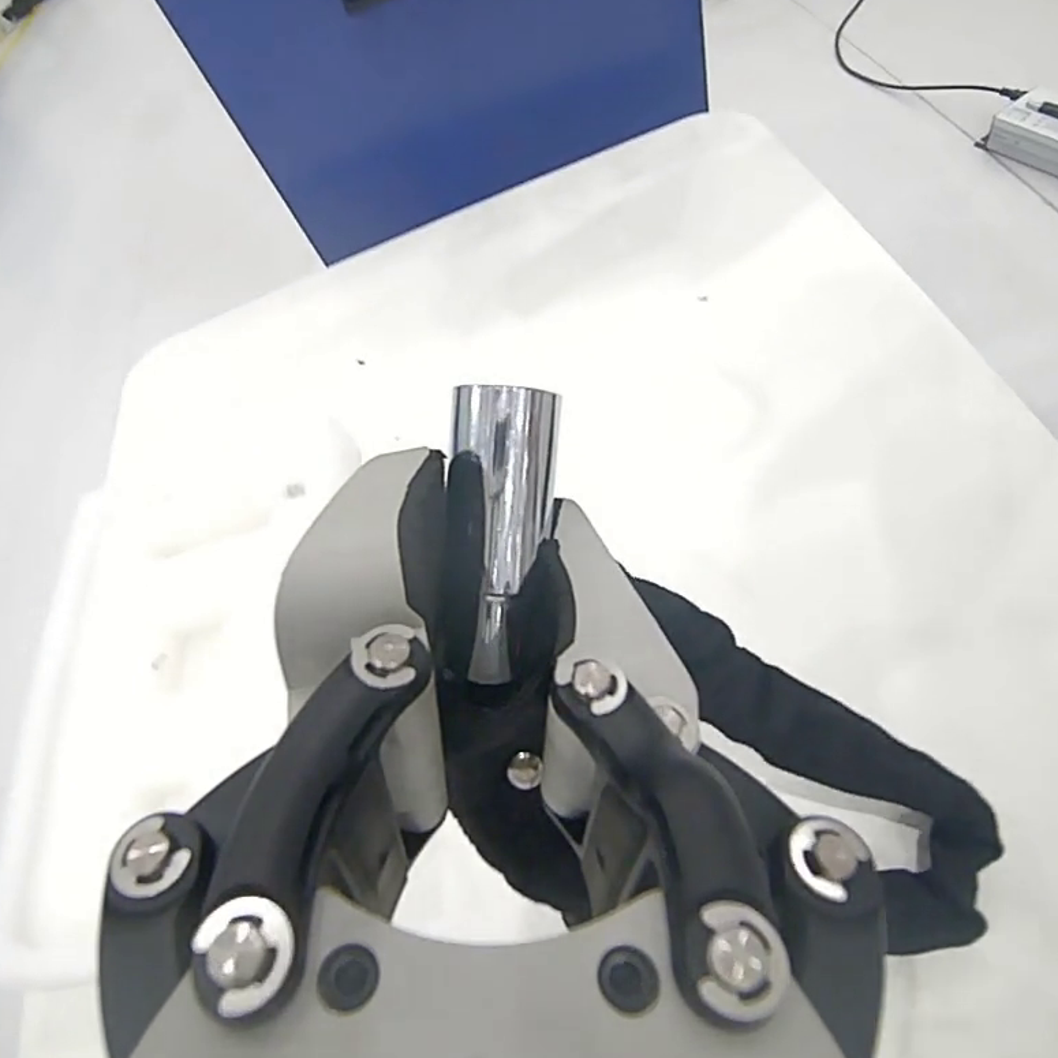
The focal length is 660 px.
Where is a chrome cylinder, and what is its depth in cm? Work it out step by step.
Location: (503, 429)
Opposite edges: (491, 683), (506, 386)
Apparent size = sqrt((506 - 491)^2 + (683 - 386)^2) = 297 px
True size ≈ 5.1 cm
Distance = focal length * true size / apparent size = 660 * 5.1 / 297 = 11.3 cm
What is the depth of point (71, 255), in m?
2.17
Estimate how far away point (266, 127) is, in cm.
55.3
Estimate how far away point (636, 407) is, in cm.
40.4
